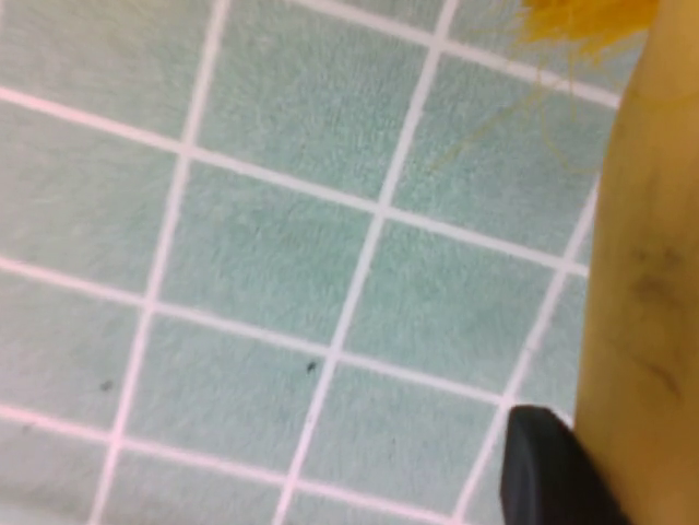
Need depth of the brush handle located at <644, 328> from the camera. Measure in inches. 3.8 in
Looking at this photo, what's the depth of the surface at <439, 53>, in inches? 5.9 in
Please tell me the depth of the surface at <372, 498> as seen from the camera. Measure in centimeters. 18.4 cm
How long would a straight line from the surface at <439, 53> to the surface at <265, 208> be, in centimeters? 5.3 cm
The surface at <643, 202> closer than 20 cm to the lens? Yep
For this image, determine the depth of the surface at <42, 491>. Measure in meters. 0.180 m
